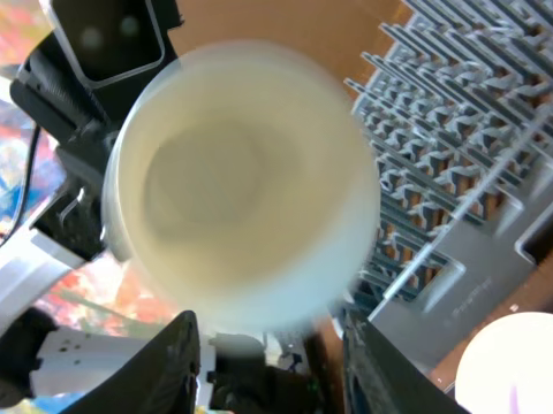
How far off is the spot at pixel (x=501, y=342) from whoever took this picture?
=> Somewhere near 0.297 meters.
Compute the depth difference, the spot at pixel (x=333, y=363) minus the spot at pixel (x=85, y=236).
=> The spot at pixel (x=333, y=363) is 0.244 meters farther back.
Judging by depth only, is the spot at pixel (x=322, y=20) nearer to the viewer than the spot at pixel (x=362, y=340)?
=> No
